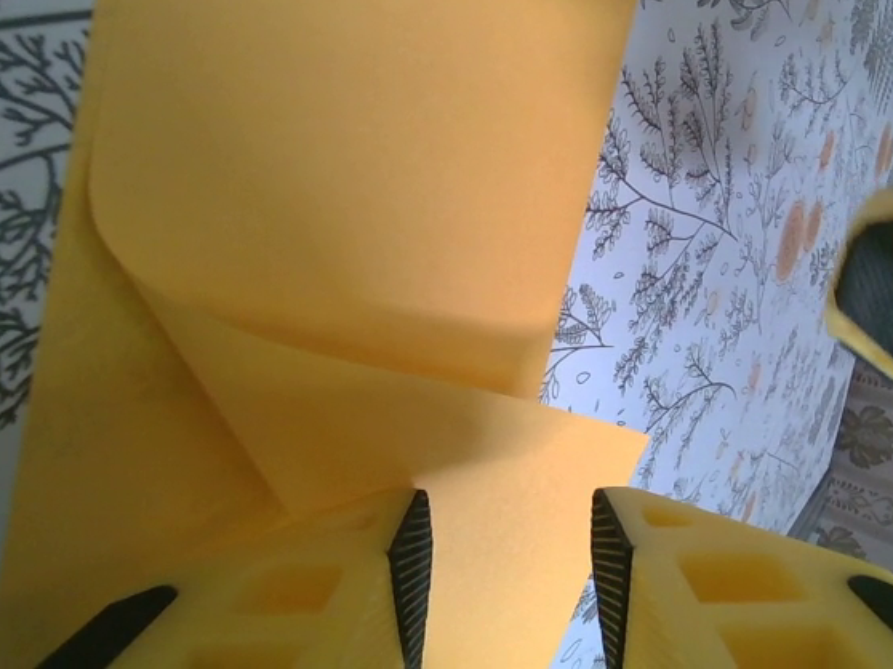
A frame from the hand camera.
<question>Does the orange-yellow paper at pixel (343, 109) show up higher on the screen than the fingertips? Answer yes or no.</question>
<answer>Yes.</answer>
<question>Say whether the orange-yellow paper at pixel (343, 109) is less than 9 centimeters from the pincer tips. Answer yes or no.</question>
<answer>Yes.</answer>
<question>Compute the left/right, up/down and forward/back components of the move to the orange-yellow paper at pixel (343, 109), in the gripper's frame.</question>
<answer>Left 2.3 centimeters, up 5.7 centimeters, forward 1.7 centimeters.</answer>
